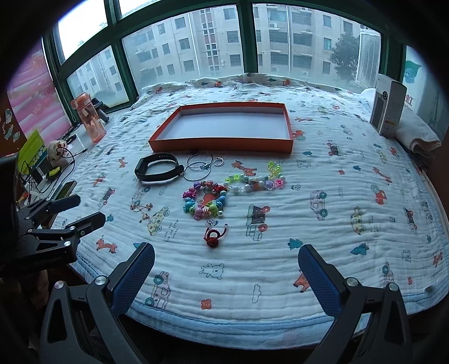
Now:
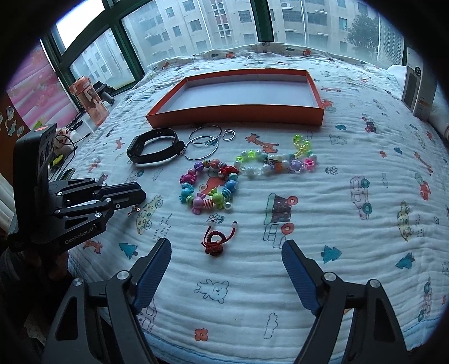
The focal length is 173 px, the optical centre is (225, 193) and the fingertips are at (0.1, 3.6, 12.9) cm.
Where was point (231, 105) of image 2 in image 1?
[219, 137]
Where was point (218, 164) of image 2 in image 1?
[212, 184]
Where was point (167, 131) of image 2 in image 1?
[168, 155]
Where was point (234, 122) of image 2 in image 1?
[223, 150]
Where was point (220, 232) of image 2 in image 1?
[217, 230]
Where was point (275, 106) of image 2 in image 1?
[254, 139]
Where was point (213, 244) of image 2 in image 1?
[211, 238]
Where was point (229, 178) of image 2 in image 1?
[221, 194]
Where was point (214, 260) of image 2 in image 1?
[212, 250]
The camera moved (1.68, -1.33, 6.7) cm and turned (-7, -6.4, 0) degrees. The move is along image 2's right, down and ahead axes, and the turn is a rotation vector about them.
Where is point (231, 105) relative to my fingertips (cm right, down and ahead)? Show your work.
Match in image 1: (219, 137)
Lens distortion: too large to triangulate
Depth by eye ≈ 22.1 cm
Right of the camera ≈ 0.8 cm
Down from the camera ≈ -12.5 cm
Offset = (right, down, depth) - fingertips = (0.8, -12.5, 22.1) - (0.1, 3.6, 12.9) = (0.7, -16.1, 9.2) cm
Between the fingers? no
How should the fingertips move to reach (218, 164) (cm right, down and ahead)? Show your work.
Match in image 1: (212, 184)
Lens distortion: small
Without the rotation = (212, 184) rotated by (7, 6.4, 0) degrees = (231, 163)
Shift in x = 231 - 218 = 13 px
Pixels from centre = 231 - 225 = 6 px
Depth = (focal length * move right - pixels from centre * move ahead) / shift = (173 * 1.68 - 6 * 6.7) / 13 = (290.64 - 40.2) / 13 = 250.44 / 13 = 19.3 cm
Right of the camera = (x - centre x) * depth / focal length = (218 - 225) * 19.3 / 173 = -0.8 cm
Down from the camera = (y - centre y) * depth / focal length = (164 - 193) * 19.3 / 173 = -3.2 cm
Offset = (right, down, depth) - fingertips = (-0.8, -3.2, 19.3) - (0.1, 3.6, 12.9) = (-0.9, -6.8, 6.4) cm
Between the fingers? no
